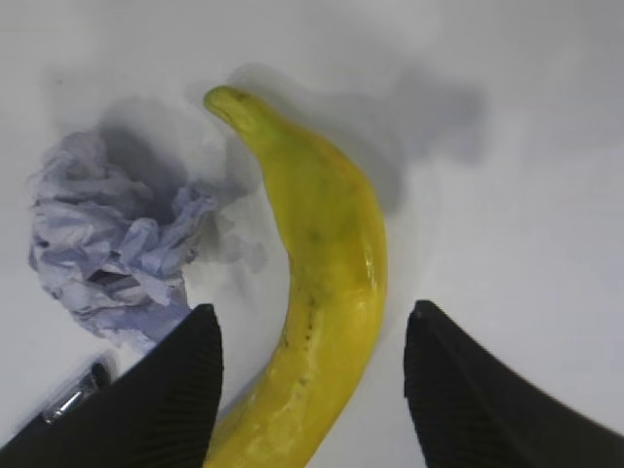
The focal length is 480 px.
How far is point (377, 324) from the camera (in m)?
0.15
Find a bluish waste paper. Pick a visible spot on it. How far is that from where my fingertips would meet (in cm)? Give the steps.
Where the fingertips would meet: at (309, 315), depth: about 12.1 cm
Bluish waste paper: at (104, 258), depth: about 15.4 cm
Ahead = object depth - fingertip depth = 15.4 - 12.1 = 3.3 cm
Right of the fingertips: about -6.6 cm
Down from the fingertips: about -1.2 cm
Total distance = sqrt(ahead^2 + right^2 + down^2) = sqrt(3.3^2 + (-6.6)^2 + (-1.2)^2) = 7.5 cm
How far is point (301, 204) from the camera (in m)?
0.15
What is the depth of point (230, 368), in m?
0.20
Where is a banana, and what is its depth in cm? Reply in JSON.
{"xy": [322, 197], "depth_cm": 14.9}
